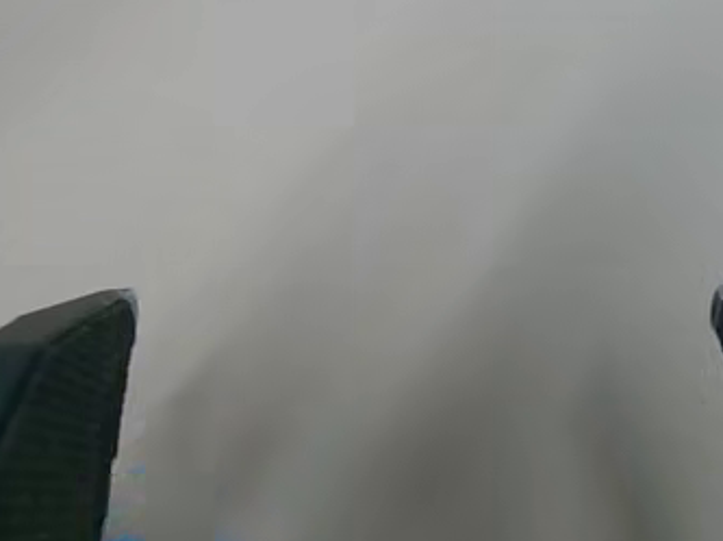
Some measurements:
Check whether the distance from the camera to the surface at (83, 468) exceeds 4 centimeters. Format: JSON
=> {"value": true}
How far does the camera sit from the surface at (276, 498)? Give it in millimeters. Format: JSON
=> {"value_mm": 143}
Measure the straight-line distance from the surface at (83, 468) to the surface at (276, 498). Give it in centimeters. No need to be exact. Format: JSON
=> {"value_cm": 6}
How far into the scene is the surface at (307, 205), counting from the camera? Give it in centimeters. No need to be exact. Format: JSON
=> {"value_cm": 18}
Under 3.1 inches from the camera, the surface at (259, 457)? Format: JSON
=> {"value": false}
